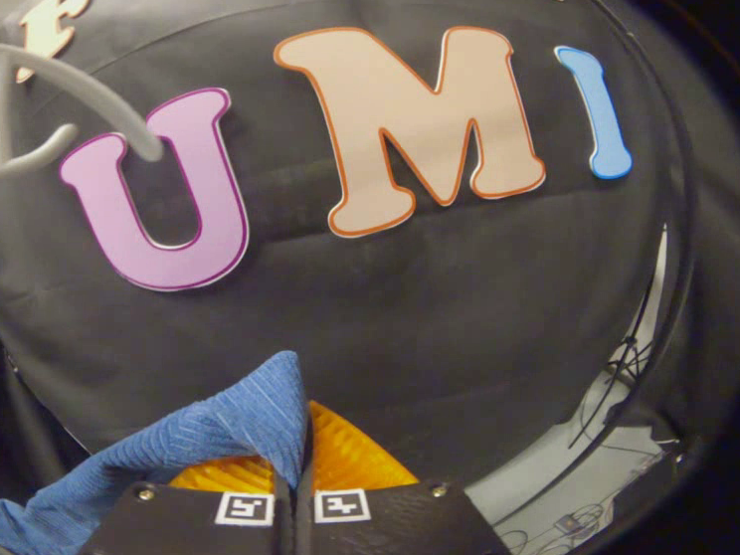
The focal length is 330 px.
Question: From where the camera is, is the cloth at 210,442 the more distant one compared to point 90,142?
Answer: Nope.

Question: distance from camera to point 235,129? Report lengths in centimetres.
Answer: 32.2

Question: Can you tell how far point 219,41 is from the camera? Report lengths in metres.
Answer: 0.274

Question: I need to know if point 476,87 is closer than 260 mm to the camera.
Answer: Nope.

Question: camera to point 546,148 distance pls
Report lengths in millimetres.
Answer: 411

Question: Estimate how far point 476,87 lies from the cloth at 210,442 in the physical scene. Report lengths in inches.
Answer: 19.6

